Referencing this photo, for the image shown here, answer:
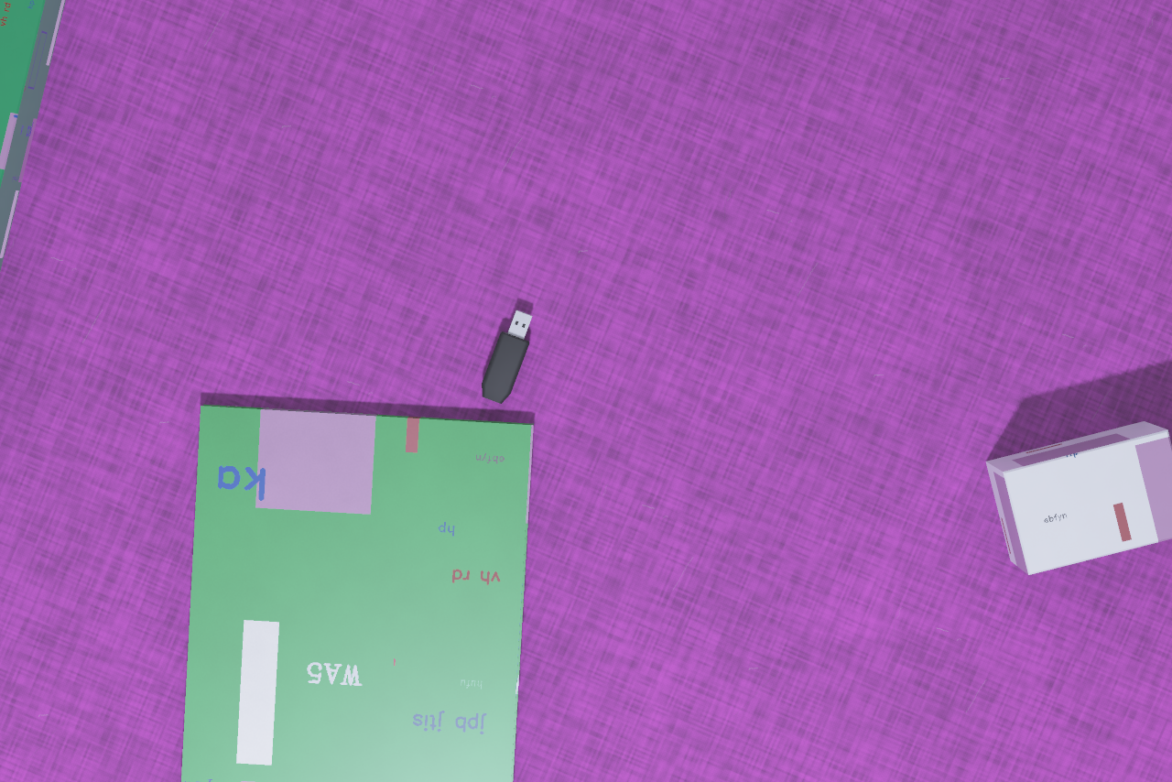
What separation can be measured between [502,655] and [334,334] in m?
0.171

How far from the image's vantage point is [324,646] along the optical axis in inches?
56.58

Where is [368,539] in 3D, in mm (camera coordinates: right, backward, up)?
(-102, -1434, -70)

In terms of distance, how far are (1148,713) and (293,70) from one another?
50.7 cm

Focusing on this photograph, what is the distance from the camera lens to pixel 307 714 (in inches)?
56.65

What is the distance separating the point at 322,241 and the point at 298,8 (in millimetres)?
110

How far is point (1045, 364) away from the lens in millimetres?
1442

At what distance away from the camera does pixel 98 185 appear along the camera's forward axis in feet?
4.713

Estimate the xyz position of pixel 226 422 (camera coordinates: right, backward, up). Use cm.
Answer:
(-16.9, -143.1, -1.5)

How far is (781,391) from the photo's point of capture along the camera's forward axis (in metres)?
1.442

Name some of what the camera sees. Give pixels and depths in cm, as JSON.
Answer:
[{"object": "box", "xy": [1085, 496], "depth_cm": 138.4}]

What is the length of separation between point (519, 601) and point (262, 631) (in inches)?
4.80

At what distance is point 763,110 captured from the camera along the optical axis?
4.707ft

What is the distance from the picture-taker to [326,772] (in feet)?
4.726

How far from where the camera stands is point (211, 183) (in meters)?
1.436
